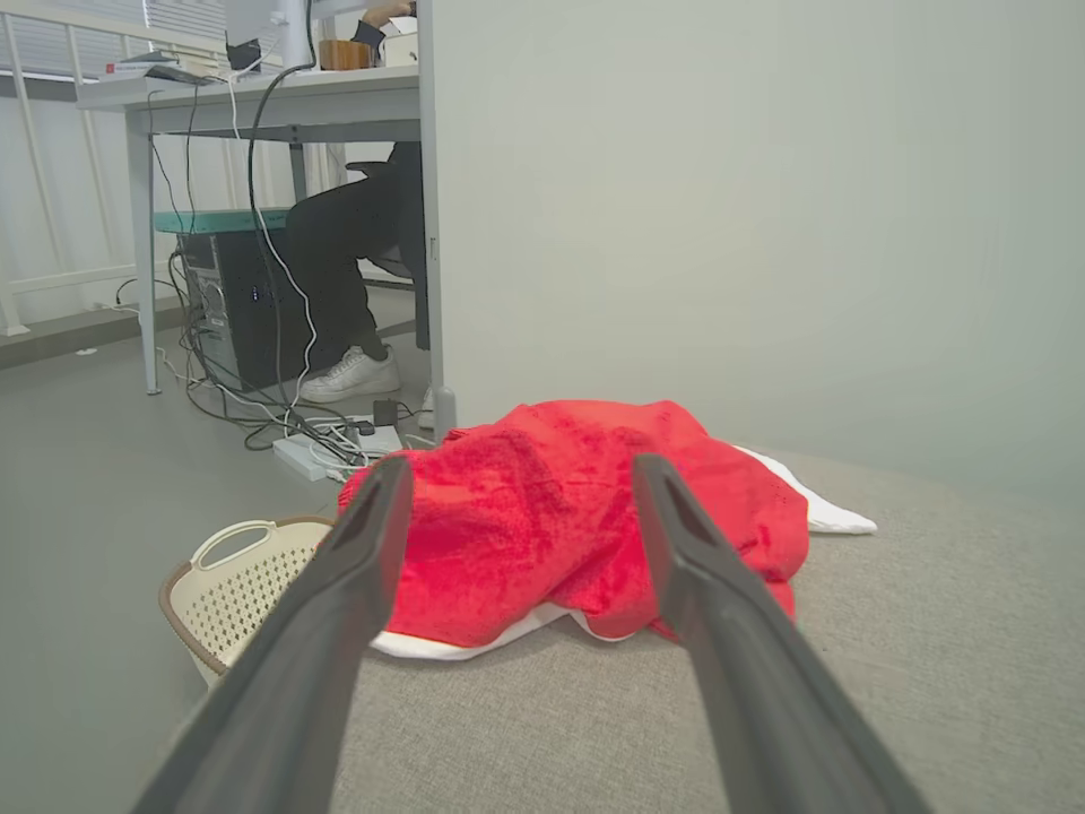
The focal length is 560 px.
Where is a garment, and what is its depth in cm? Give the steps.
Location: (526, 544)
Opposite edges: (585, 402), (601, 637)
Apparent size = √((601 − 585)² + (637 − 402)²) = 236 px
Actual size ≈ 12.3 cm
Distance from the camera = focal length × actual size / apparent size = 560 × 12.3 / 236 = 29.2 cm
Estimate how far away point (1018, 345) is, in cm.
63.2
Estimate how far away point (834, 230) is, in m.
0.676
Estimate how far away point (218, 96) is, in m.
1.040
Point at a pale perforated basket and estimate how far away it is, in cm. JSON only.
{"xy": [219, 597], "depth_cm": 70.4}
